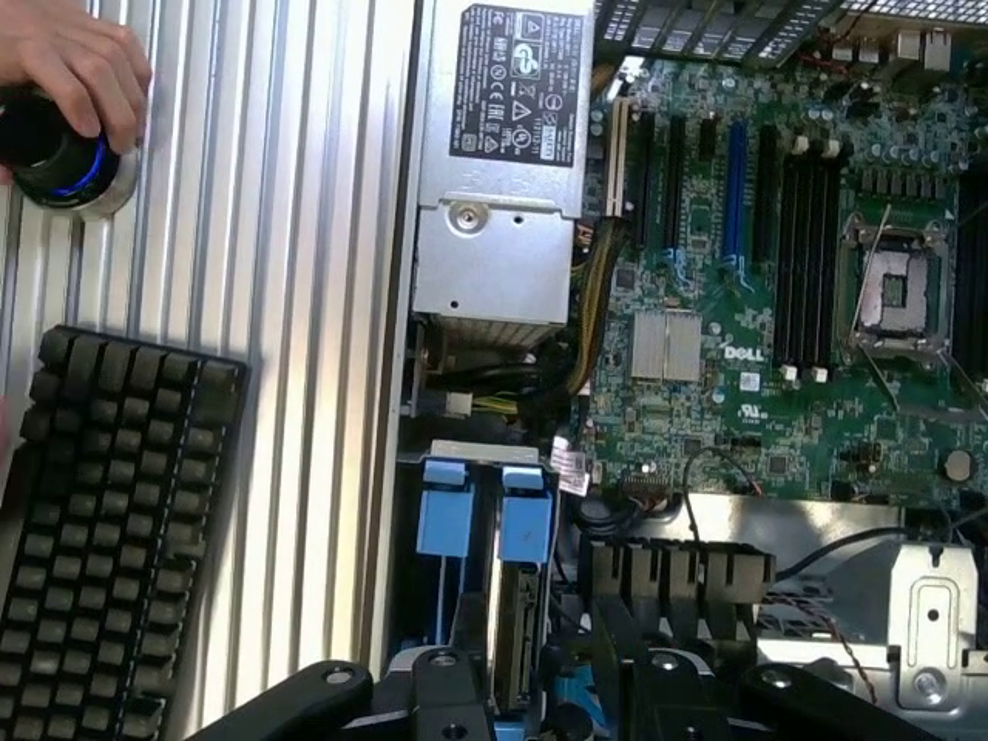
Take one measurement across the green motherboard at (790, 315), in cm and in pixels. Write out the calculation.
Real size ≈ 28.4 cm
Opposite edges: (780, 496), (806, 67)
Apparent size = sqrt((806 - 780)^2 + (496 - 67)^2) = 430 px
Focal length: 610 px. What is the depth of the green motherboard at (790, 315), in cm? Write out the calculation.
Depth = focal length * real size / apparent size = 610 * 28.4 / 430 = 40.3 cm
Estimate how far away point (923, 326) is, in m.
0.398
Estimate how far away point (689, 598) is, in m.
0.312
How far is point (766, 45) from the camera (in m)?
0.377
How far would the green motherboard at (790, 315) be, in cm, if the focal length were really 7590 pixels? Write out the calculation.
Depth = focal length * real size / apparent size = 7590 * 28.4 / 430 = 501.3 cm
